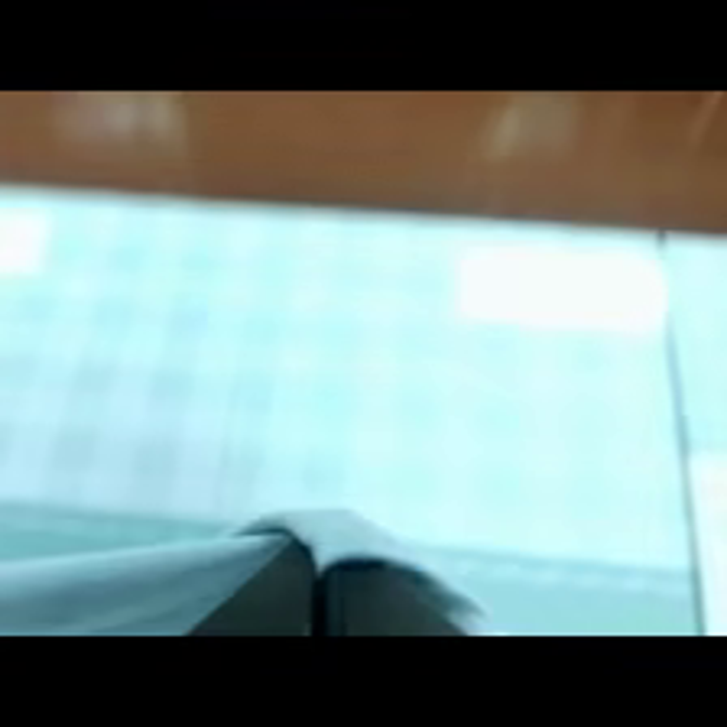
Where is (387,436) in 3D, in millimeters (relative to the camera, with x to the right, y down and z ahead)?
(67, 29, 686)

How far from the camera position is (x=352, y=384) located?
709mm

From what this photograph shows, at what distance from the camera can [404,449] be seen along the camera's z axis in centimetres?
68.0

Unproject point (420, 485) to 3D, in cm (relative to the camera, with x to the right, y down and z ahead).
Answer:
(9.4, 7.2, 66.5)

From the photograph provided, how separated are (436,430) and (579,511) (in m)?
0.143

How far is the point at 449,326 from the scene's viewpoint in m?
0.734

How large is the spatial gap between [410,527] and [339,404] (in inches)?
5.28

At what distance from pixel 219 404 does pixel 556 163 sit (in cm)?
43.8

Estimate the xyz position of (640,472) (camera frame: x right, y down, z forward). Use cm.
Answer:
(29.1, 6.0, 66.6)

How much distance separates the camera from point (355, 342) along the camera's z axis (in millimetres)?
727

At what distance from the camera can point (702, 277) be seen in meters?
0.745

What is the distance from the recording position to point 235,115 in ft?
2.606

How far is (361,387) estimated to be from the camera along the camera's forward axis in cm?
70.7

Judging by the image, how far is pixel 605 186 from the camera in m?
0.781

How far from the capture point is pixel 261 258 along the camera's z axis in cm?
77.3

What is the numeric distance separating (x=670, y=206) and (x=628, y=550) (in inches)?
14.59

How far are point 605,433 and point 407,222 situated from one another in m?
0.293

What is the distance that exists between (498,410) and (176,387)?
30.5 centimetres
